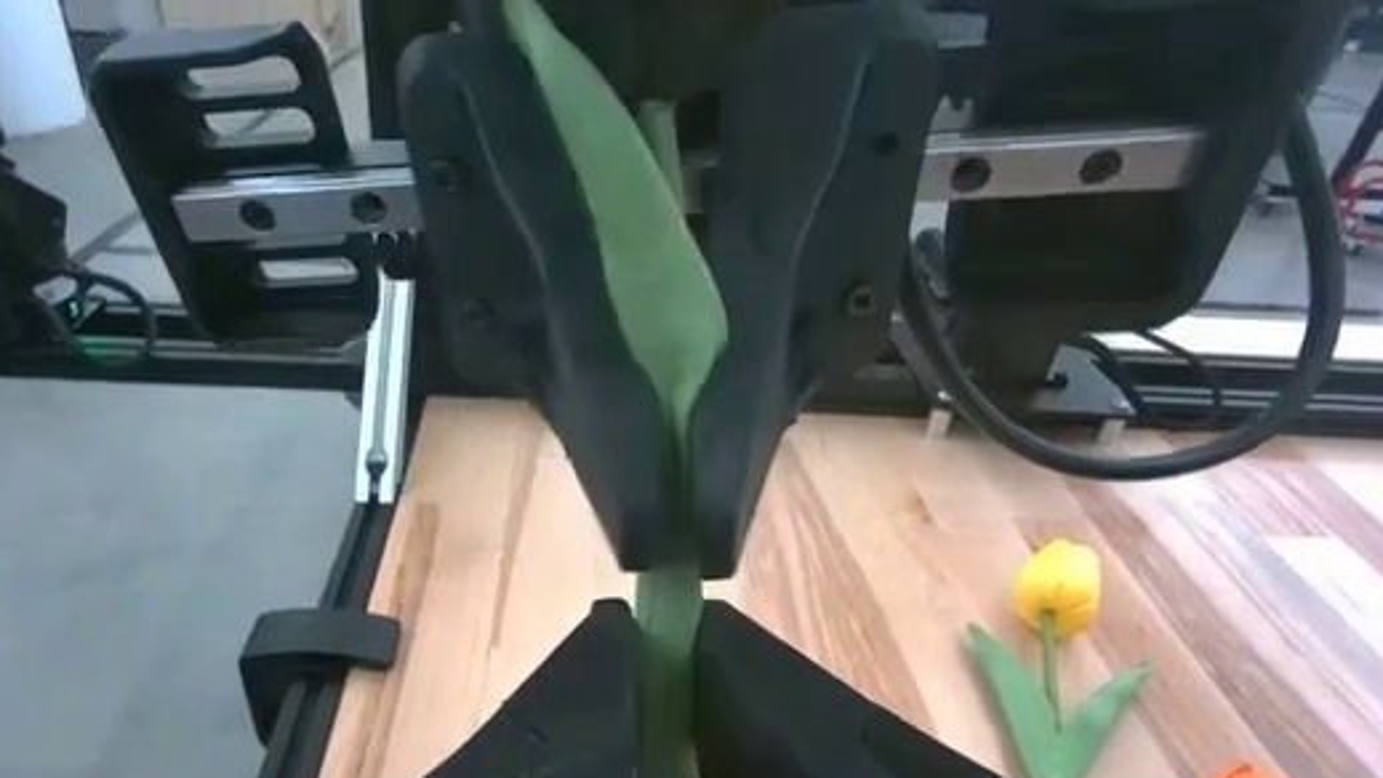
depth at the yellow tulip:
0.369 m
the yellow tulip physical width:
0.034 m
